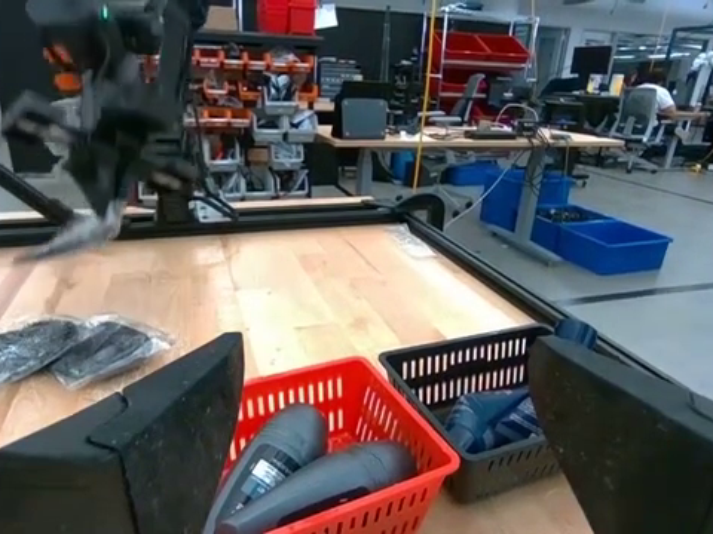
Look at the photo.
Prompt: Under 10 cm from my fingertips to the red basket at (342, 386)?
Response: No.

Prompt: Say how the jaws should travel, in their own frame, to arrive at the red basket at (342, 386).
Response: Left by 0.7 cm, down by 13.3 cm, forward by 18.0 cm.

